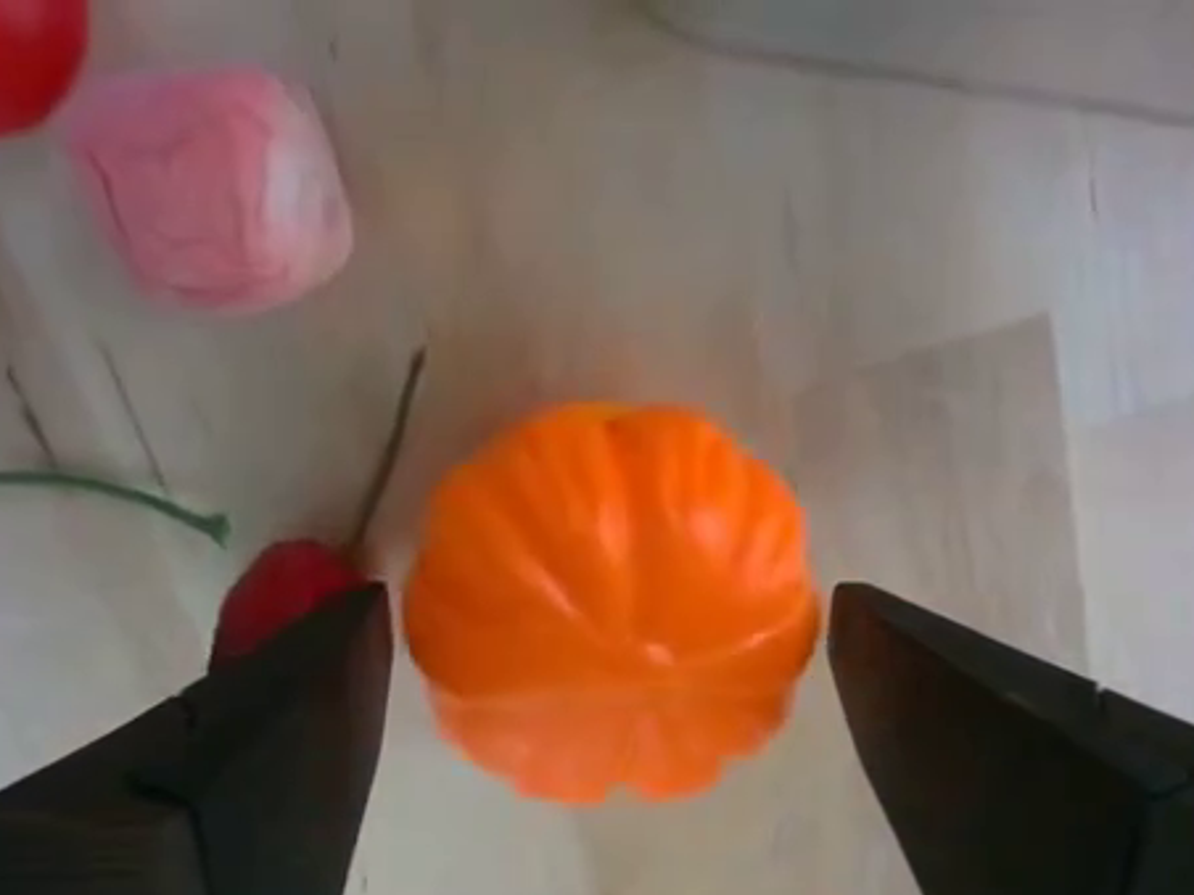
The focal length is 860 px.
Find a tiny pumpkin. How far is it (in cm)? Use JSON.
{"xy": [614, 611], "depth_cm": 9.4}
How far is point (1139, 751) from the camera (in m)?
0.064
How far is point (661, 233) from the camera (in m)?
0.116
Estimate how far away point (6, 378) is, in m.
0.110
